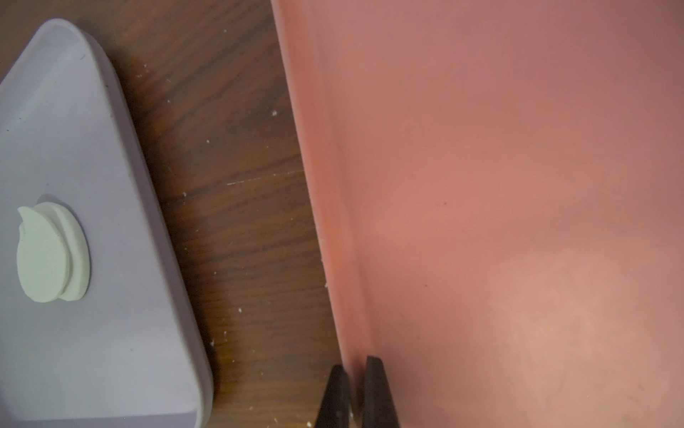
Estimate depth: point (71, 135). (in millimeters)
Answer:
Close to 144 millimeters.
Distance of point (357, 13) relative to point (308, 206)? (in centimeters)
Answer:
About 7.0 centimeters apart.
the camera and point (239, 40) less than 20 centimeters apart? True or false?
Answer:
true
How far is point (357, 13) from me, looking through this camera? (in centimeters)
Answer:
It's 8.7 centimeters away.
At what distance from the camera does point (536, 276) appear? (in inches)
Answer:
Somewhere near 3.0 inches.
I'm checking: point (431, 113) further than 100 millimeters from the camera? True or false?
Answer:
false
